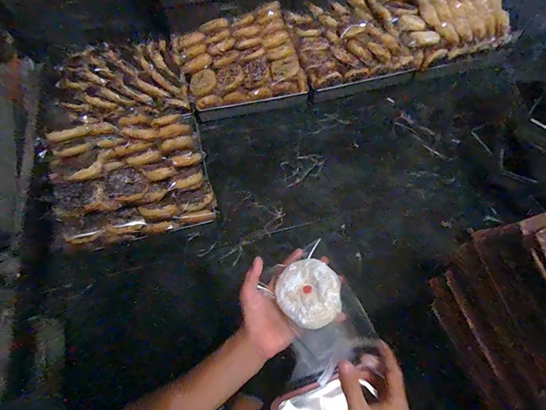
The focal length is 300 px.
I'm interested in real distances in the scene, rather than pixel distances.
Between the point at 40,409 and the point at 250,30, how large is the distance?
48.90 inches

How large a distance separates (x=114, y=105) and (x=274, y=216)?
63.8cm

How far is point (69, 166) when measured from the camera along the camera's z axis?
0.802 metres

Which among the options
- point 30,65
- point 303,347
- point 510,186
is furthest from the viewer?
point 30,65

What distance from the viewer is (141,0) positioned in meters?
1.011

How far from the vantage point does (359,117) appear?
111.5 centimetres

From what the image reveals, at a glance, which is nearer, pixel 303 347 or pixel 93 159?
pixel 303 347

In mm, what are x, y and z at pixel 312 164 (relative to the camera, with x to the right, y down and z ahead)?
(132, -136, 1001)

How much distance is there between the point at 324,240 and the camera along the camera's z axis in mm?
881

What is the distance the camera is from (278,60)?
3.397 ft

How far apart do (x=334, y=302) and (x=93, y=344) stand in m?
0.724

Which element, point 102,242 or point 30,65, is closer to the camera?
point 102,242

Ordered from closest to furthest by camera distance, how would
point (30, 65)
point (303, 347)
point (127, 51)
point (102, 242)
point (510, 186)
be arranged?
point (303, 347), point (102, 242), point (510, 186), point (30, 65), point (127, 51)

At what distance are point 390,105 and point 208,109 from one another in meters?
0.670

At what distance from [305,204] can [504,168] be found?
586 millimetres

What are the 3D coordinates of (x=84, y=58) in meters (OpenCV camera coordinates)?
(-0.684, -0.532, 1.095)

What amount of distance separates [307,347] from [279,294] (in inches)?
15.02

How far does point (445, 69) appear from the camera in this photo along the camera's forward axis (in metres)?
1.111

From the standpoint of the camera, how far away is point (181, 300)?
872mm

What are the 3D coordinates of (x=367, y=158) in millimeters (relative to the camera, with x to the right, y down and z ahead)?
(326, -160, 1040)

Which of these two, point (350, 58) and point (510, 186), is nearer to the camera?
point (510, 186)

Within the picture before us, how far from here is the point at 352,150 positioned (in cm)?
104.9

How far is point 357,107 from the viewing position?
112.3cm
